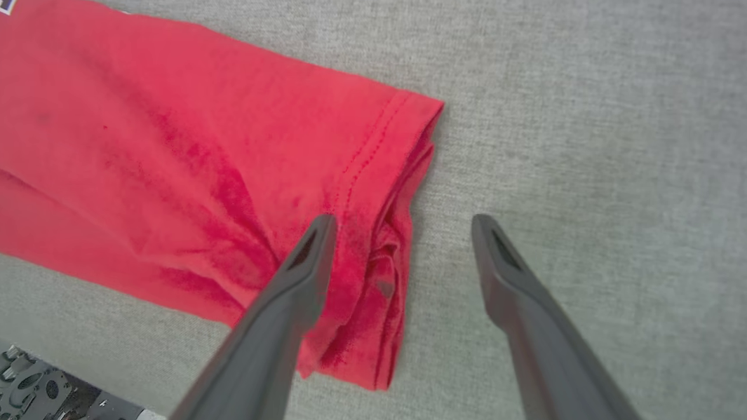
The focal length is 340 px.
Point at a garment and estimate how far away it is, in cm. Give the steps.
Location: (160, 146)
Edges: (137, 296), (219, 34)
Apparent size = sqrt((219 - 137)^2 + (296 - 34)^2) = 275 px
Actual size: about 13.0 cm
Depth = focal length * actual size / apparent size = 340 * 13.0 / 275 = 16.1 cm
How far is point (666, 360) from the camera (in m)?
0.12
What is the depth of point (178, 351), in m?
0.17
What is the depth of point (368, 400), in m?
0.14
